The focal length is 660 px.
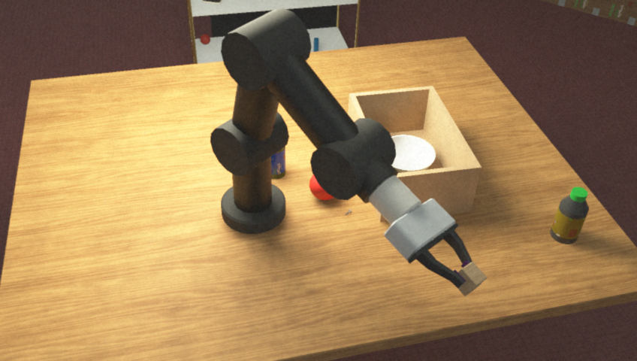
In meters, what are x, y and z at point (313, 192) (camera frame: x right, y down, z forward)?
(-0.010, 0.026, 1.398)

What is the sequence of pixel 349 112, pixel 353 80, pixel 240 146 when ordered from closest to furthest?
pixel 240 146
pixel 349 112
pixel 353 80

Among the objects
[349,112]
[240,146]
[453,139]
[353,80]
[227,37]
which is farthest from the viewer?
[353,80]

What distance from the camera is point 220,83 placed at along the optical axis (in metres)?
1.756

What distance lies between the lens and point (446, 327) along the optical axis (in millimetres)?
1178

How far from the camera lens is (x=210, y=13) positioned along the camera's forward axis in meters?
2.424

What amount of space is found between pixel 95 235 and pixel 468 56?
1140 mm

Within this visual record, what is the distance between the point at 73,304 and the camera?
3.927ft

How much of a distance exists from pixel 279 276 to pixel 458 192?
40.8cm

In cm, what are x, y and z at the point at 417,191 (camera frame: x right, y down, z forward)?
(19.9, 2.2, 133.7)

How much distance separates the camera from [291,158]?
5.006 ft

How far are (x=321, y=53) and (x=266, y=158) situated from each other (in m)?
0.721

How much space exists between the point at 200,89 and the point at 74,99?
0.314m

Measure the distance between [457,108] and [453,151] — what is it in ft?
0.944

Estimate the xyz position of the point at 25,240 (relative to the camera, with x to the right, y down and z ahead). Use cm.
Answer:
(-57.9, 11.8, 131.2)

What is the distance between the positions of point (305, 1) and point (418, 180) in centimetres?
139.8

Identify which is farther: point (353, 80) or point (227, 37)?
point (353, 80)

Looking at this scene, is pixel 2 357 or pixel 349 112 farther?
pixel 349 112

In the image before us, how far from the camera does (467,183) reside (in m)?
1.351

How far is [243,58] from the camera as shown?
1061 millimetres

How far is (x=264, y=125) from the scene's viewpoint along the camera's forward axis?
1187 mm

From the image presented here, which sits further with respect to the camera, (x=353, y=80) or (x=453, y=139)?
(x=353, y=80)

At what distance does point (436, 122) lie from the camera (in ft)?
4.984
